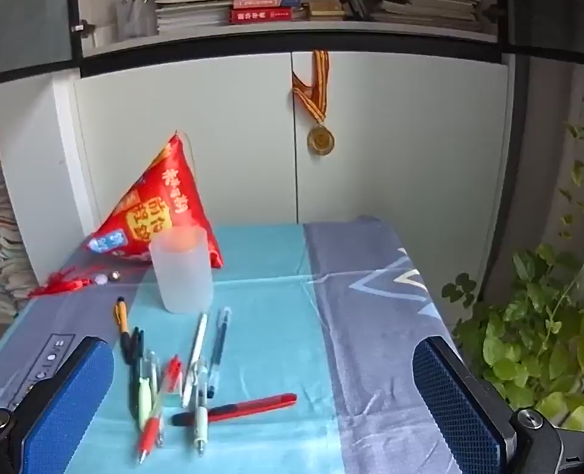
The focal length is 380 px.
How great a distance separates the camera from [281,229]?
670mm

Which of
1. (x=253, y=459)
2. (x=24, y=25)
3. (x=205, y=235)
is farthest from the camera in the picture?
(x=24, y=25)

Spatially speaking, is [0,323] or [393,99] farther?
[0,323]

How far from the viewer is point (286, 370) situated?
1.252 ft

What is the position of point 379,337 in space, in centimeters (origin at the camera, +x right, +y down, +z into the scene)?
(10.3, 11.6, 42.0)

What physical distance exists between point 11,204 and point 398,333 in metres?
0.99

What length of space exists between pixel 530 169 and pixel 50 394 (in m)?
1.01

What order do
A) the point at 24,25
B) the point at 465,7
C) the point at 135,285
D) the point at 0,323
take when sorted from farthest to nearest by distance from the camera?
the point at 0,323 → the point at 465,7 → the point at 24,25 → the point at 135,285

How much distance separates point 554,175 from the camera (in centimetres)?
70.4

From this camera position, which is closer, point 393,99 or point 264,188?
point 393,99

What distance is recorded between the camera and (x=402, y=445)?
0.29 metres

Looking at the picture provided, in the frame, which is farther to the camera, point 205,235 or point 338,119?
point 338,119

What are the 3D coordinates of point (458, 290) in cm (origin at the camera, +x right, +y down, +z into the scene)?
(35.5, 11.3, 73.9)

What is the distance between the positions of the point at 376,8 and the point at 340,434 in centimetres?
94.6

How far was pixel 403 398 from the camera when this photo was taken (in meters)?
0.34

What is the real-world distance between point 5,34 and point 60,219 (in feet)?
1.67

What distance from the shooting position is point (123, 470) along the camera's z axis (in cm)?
25.8

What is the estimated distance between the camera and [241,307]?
0.47 meters

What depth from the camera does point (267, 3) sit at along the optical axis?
0.69 metres

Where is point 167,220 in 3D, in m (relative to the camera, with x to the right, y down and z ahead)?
(-0.177, -0.023, 0.515)

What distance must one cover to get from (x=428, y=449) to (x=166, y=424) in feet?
0.79

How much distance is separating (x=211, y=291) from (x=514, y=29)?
870 mm

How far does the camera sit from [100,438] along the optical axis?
0.935ft
